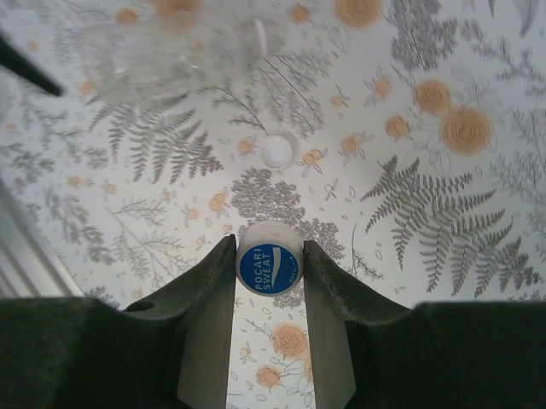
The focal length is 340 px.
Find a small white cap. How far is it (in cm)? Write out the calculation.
Pixel: (277, 152)
Endpoints: (277, 135), (277, 169)
Size in pixels = 169 - 135 = 34 px
True size ≈ 3.1 cm
Distance = focal length · true size / size in pixels = 340 · 3.1 / 34 = 31.0 cm
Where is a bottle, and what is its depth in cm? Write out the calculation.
Pixel: (186, 51)
Endpoints: (84, 69), (282, 37)
Size in pixels = √((282 - 84)² + (69 - 37)²) = 201 px
True size ≈ 20.6 cm
Distance = focal length · true size / size in pixels = 340 · 20.6 / 201 = 34.8 cm
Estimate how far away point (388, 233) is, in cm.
29.1
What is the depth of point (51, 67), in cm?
34.8
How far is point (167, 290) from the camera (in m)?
0.09
